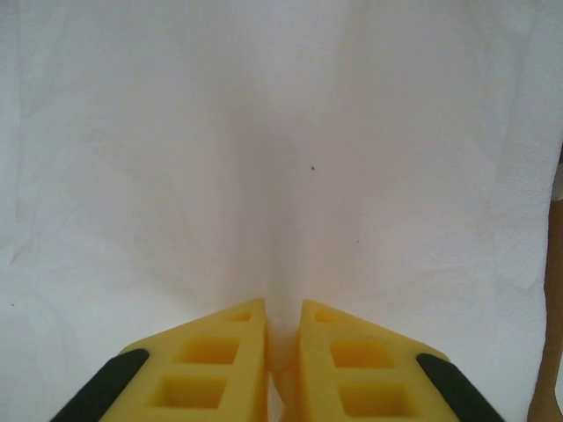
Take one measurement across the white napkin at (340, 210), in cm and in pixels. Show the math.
Physical span ≈ 17.3 cm
Endpoints: (18, 210), (546, 210)
Apparent span = 546 - 18 = 528 px
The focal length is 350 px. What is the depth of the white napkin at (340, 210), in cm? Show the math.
Depth = focal length · physical span / apparent span = 350 · 17.3 / 528 = 11.5 cm
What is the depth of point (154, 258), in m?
0.11
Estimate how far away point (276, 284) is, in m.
0.11
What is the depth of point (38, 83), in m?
0.11
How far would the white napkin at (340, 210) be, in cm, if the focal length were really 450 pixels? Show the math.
Depth = focal length · physical span / apparent span = 450 · 17.3 / 528 = 14.7 cm
